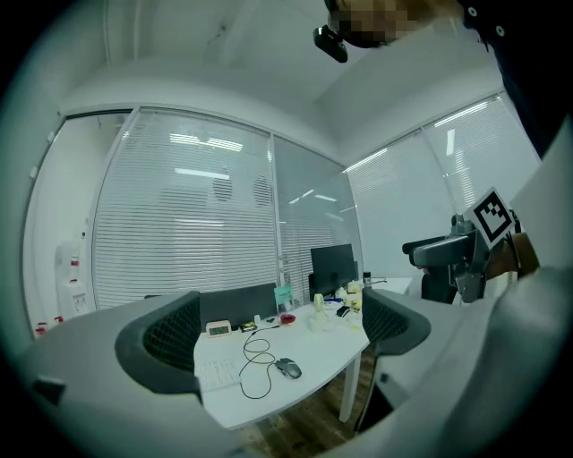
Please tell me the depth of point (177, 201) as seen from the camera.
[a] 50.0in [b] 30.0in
[b]
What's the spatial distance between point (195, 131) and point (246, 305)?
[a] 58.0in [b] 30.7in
[a]
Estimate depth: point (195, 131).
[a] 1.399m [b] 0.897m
[b]
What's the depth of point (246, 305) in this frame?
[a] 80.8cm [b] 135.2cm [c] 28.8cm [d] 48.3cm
[a]
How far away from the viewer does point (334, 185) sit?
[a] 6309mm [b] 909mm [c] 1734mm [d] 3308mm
[c]
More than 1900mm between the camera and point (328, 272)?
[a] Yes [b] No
[b]
